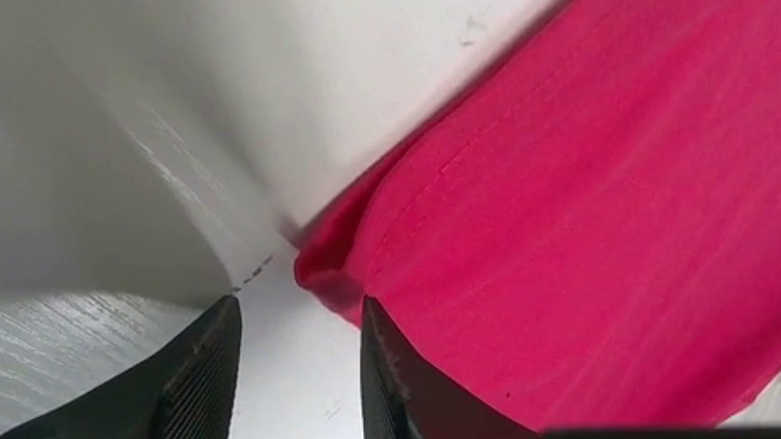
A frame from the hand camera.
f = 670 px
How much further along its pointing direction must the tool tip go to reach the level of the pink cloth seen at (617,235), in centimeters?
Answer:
Roughly 6.2 cm.
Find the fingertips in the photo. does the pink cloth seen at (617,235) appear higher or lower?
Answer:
The pink cloth seen at (617,235) is higher in the photo.
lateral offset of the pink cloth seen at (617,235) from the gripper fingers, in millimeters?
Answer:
Roughly 106 mm to the right.
